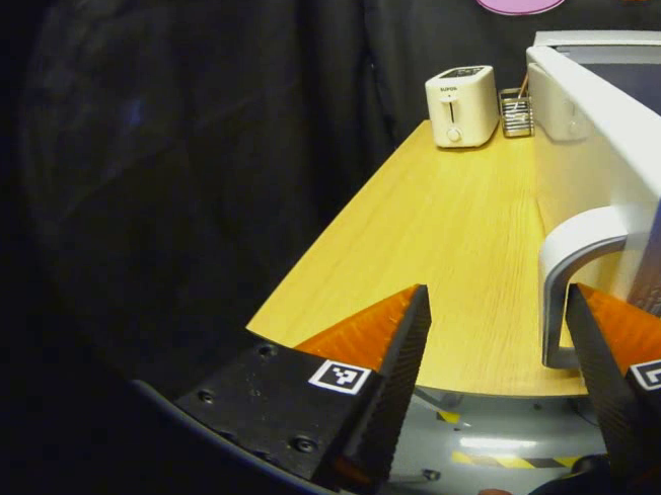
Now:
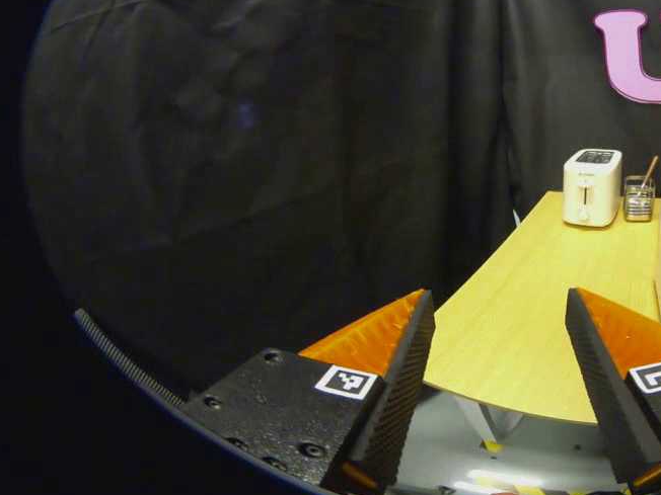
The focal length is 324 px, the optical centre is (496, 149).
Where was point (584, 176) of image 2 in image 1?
[447, 91]
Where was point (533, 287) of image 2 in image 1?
[400, 221]
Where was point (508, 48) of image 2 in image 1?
out of view
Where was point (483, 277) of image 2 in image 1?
[346, 216]
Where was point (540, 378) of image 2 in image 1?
hidden
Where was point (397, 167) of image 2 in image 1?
[249, 112]
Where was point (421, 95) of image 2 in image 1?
[268, 35]
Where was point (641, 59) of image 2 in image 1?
out of view
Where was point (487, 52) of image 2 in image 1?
out of view
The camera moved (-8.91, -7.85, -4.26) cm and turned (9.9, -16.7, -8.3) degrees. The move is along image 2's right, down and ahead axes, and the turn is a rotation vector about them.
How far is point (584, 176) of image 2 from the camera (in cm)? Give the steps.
Same point in image 1: (447, 91)
Lens distortion: too large to triangulate
Estimated depth ≈ 64.3 cm
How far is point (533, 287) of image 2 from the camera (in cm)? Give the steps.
Same point in image 1: (400, 221)
Lens distortion: too large to triangulate
Estimated depth ≈ 47.3 cm
